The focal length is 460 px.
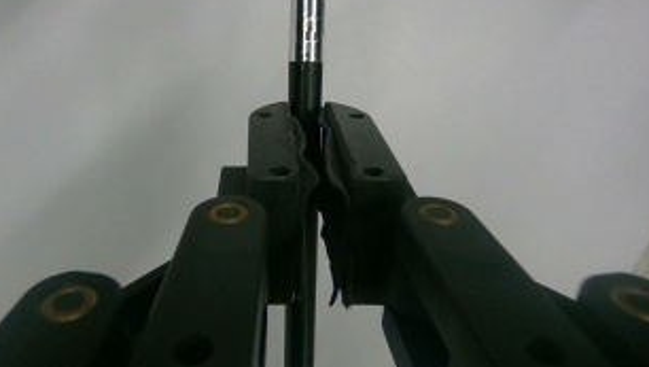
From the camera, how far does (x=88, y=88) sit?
13.7 cm

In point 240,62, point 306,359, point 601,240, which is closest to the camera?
point 306,359

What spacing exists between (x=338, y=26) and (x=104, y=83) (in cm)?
8.4

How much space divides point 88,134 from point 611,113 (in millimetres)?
214

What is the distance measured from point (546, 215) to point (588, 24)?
8.7 cm

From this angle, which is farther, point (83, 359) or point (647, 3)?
point (647, 3)

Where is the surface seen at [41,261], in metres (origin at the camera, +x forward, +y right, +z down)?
(0.131, -0.086, 0.024)

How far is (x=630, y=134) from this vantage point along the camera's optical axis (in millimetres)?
217

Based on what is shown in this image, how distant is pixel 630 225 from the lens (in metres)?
0.21

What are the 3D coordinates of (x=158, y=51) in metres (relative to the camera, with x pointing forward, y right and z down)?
(0.145, -0.055, -0.043)

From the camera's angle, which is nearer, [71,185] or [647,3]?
[71,185]

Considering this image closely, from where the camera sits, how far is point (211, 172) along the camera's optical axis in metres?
0.15

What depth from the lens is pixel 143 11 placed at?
0.14m

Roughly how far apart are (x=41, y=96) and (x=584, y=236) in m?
0.21

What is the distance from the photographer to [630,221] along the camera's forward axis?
215 mm

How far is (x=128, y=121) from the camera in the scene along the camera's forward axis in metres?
0.14

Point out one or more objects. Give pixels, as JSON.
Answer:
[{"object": "brush", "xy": [308, 3]}]

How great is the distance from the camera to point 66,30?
135mm
